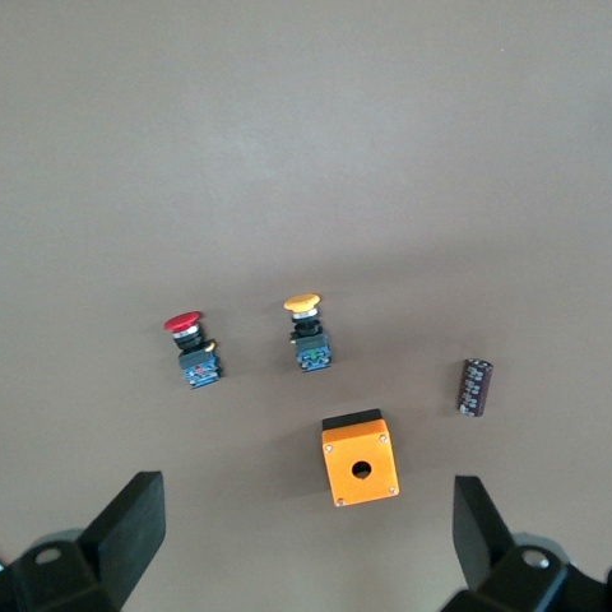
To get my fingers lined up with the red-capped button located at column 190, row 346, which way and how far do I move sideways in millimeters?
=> 152 millimetres left
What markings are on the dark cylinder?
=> It has pale printed markings on its dark side.
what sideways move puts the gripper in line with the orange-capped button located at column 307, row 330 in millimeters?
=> 27 millimetres left
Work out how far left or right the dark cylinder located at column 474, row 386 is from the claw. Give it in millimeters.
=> 161 millimetres right
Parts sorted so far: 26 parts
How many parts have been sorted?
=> 26 parts
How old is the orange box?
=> The photo can't show how old the orange box is.
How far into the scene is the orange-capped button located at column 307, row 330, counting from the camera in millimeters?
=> about 533 millimetres
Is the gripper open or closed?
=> Open
